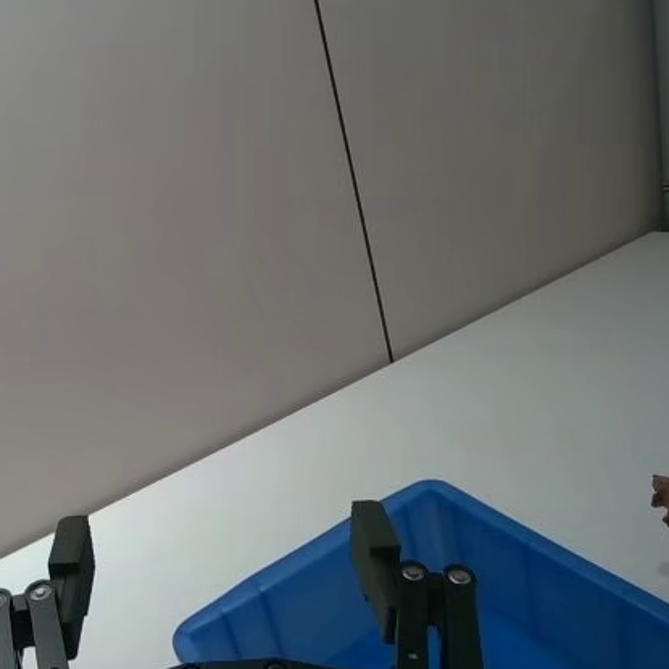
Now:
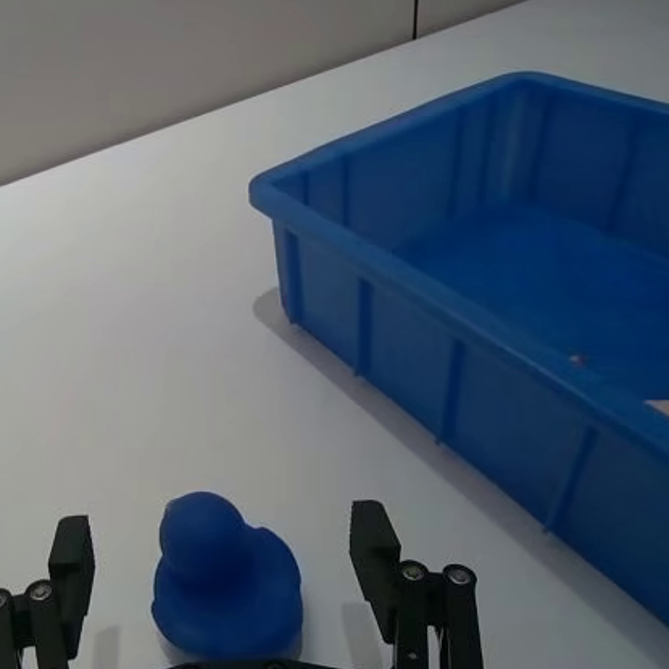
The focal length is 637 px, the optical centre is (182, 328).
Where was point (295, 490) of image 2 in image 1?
out of view
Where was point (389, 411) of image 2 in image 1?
out of view
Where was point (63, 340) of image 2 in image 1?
out of view
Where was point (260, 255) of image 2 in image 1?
hidden
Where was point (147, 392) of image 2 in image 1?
out of view
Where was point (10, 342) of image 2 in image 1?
out of view
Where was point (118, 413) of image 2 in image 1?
out of view
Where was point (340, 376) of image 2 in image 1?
out of view
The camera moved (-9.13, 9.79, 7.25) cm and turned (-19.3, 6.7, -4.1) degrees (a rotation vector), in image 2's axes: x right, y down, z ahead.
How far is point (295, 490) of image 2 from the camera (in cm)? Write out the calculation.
In image 1: out of view, so can't triangulate
Estimated depth ≈ 24.8 cm
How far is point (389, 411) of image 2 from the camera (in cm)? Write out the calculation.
In image 1: out of view, so can't triangulate
Estimated depth ≈ 27.0 cm
